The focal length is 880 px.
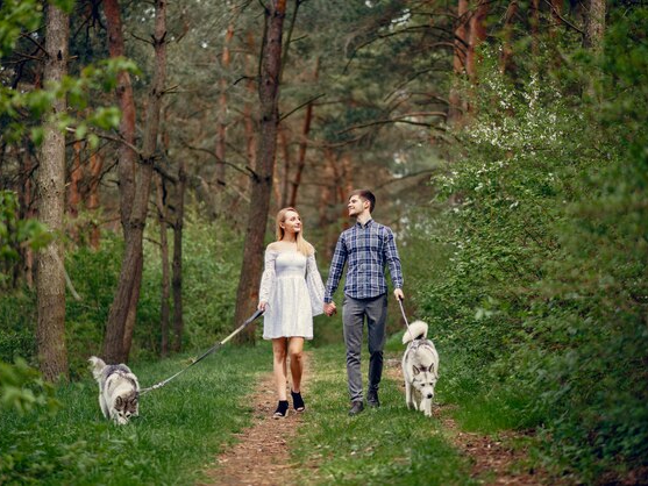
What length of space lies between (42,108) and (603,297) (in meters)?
3.84

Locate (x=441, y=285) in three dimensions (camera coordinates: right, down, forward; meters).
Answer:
(1.48, 0.53, 11.09)

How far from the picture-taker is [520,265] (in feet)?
30.4

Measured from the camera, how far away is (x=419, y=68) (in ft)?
90.4

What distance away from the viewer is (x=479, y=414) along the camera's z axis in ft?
28.0

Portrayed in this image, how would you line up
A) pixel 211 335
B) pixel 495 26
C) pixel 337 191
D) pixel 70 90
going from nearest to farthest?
pixel 70 90 < pixel 495 26 < pixel 211 335 < pixel 337 191

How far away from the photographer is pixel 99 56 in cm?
1832

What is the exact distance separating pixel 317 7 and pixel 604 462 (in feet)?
72.6

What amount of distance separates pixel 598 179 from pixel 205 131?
1168 inches

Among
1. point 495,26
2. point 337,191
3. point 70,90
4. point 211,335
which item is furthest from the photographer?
point 337,191

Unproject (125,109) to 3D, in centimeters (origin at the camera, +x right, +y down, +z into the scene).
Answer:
(-399, -267, 1758)

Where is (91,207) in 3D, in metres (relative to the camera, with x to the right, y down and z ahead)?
(-7.40, -1.13, 27.86)

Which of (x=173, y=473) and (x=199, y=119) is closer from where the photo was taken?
(x=173, y=473)

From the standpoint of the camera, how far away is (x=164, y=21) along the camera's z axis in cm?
1554

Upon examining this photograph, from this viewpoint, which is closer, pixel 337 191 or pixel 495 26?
pixel 495 26

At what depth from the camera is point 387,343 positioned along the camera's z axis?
21620 mm

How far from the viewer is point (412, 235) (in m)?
25.5

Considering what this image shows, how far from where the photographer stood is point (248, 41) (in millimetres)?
35302

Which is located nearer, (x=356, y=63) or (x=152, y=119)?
(x=152, y=119)

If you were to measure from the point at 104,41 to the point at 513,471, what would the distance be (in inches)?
570

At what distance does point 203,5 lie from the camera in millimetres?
21676

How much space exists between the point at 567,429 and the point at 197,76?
21.1m

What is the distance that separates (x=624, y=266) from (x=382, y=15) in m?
17.6
